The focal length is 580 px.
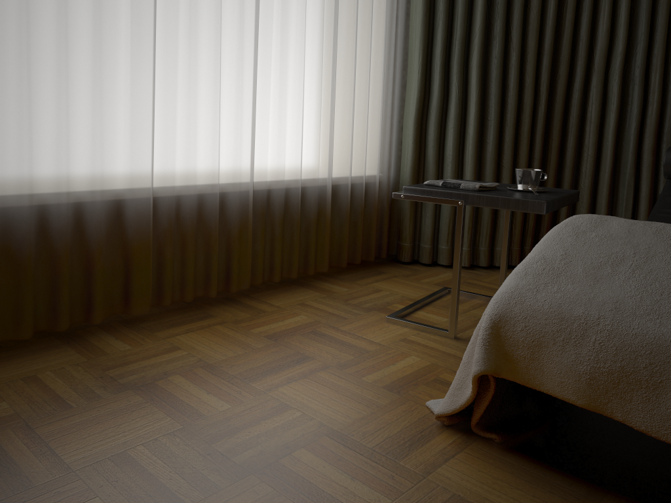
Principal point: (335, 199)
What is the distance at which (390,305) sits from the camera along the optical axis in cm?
239

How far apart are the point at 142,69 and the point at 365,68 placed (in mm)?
1180

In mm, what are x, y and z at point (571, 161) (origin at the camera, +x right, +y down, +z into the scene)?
(1271, -204, 3113)

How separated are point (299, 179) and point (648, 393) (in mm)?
1696

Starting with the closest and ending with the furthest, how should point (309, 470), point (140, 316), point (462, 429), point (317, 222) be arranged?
point (309, 470), point (462, 429), point (140, 316), point (317, 222)

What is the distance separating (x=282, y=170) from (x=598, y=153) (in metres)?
1.80

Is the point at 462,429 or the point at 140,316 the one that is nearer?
the point at 462,429

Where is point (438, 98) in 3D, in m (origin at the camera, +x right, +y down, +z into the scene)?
(0.53, -0.52, 2.97)

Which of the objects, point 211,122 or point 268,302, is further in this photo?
point 268,302

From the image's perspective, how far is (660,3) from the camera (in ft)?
9.76

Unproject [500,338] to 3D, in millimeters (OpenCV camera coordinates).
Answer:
(371, 314, 1301)

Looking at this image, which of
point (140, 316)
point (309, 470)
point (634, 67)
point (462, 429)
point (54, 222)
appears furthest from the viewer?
point (634, 67)

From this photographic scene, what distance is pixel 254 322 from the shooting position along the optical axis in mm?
2123

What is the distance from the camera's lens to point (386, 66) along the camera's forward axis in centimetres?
297

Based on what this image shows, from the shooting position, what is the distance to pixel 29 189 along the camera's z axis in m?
1.73

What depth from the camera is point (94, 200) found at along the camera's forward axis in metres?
1.88

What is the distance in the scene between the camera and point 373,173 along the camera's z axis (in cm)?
294

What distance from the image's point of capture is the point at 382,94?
114 inches

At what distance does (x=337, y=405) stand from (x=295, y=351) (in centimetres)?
38

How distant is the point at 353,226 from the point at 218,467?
1765 mm

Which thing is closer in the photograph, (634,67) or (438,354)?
(438,354)

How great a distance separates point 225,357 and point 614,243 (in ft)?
3.79

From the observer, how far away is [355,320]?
7.19ft
